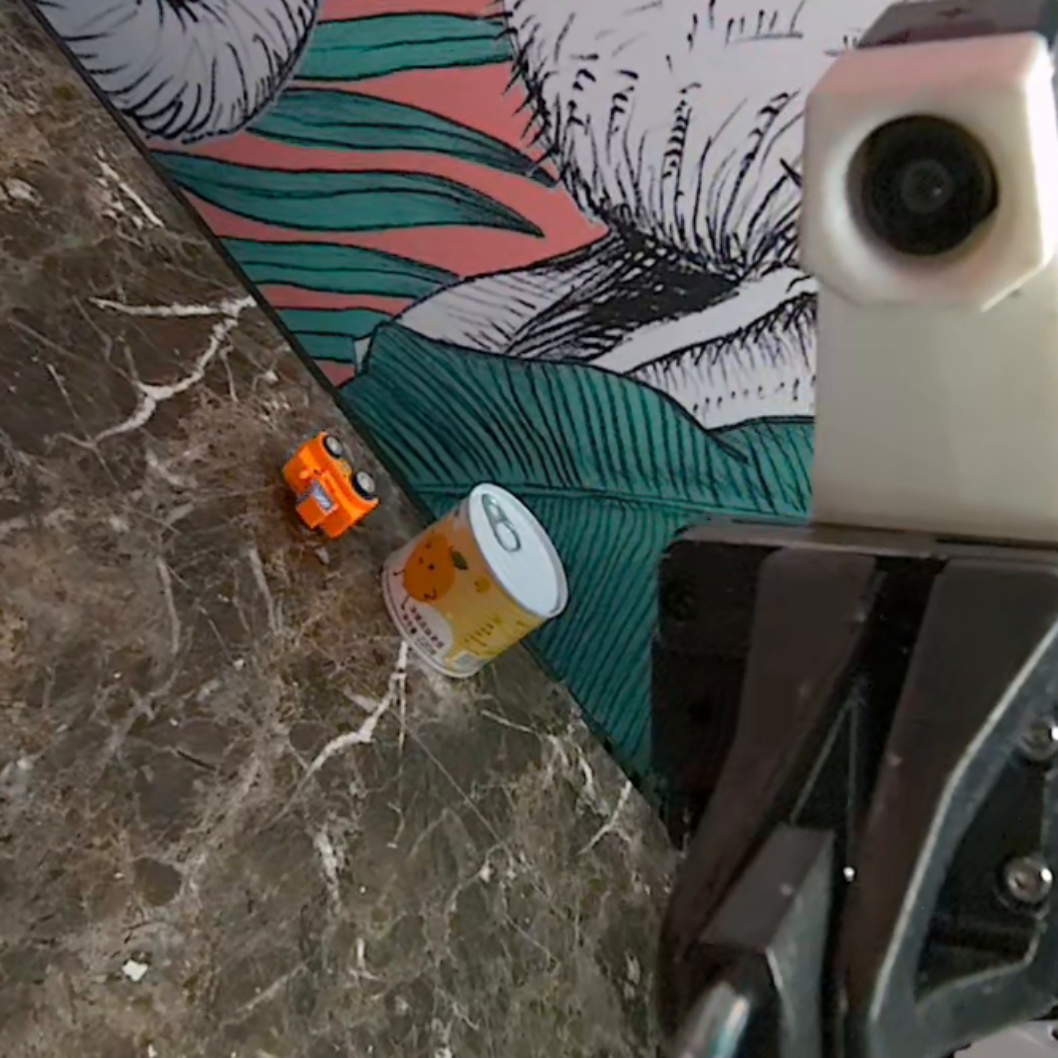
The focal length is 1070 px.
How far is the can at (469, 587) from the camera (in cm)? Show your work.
Real span ≈ 9.1 cm
Edges: (403, 643), (541, 528)
Apparent span = √((541 - 403)² + (643 - 528)²) = 180 px
Depth = focal length · real span / apparent span = 1070 · 9.1 / 180 = 54.1 cm
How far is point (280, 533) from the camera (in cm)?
51.4
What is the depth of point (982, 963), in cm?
14.8
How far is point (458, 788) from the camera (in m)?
0.525
